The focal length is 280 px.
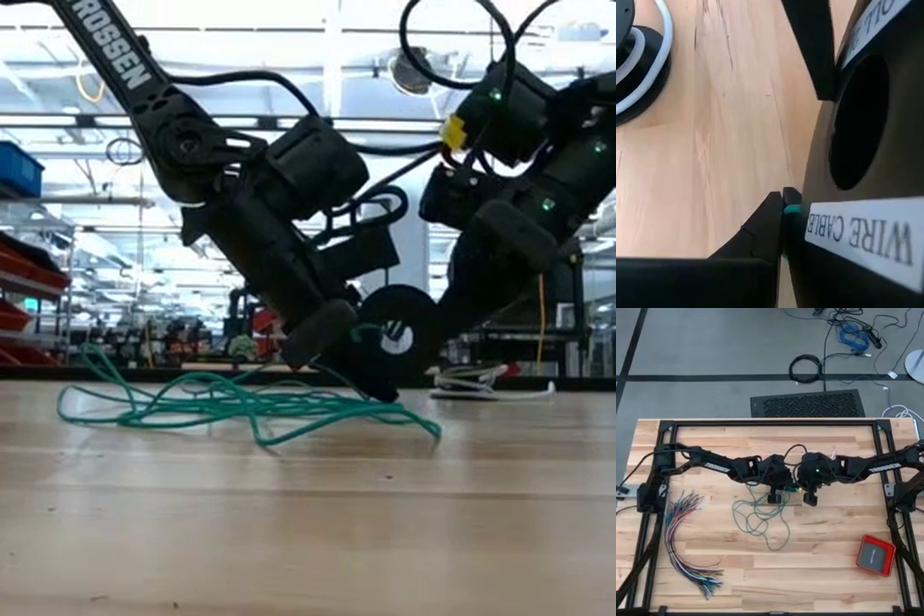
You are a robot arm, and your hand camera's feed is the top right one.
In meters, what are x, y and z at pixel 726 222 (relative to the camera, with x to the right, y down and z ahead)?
(-0.018, 0.028, 0.112)

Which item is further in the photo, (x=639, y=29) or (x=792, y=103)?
(x=639, y=29)

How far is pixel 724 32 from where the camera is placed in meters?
0.147

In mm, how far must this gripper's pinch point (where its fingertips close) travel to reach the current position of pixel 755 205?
12

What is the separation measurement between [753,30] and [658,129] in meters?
0.071

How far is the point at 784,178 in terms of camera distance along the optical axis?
0.115 meters

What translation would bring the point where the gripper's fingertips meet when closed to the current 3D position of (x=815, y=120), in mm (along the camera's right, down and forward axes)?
(14, -35, 12)

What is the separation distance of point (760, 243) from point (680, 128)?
3.38 inches

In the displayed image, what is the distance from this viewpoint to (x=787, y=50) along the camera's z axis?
0.447 feet

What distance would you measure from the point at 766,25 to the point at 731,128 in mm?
60

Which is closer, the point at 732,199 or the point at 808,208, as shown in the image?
the point at 808,208

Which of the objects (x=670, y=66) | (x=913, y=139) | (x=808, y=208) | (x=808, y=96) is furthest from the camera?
(x=670, y=66)

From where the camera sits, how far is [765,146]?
0.121 metres

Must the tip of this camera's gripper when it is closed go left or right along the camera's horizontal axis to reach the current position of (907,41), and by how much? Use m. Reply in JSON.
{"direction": "right", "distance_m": 0.016}

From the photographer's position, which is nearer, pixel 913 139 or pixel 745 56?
pixel 913 139

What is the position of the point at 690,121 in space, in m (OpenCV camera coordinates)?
(-0.038, -0.016, 0.132)

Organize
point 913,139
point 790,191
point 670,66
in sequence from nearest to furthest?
point 913,139 < point 790,191 < point 670,66

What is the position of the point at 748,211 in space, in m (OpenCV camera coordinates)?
(-0.009, 0.024, 0.112)

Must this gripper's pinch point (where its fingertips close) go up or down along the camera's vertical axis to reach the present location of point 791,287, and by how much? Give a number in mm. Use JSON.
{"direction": "down", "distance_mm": 28}

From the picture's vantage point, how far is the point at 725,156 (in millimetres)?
123

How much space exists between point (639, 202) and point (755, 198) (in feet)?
0.176

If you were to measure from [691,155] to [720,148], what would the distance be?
0.046ft

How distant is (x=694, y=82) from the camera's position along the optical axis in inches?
5.50

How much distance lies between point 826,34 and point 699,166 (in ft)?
0.270

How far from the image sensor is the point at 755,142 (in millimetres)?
123

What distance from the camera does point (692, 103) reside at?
13.6cm

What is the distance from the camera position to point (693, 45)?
0.148m
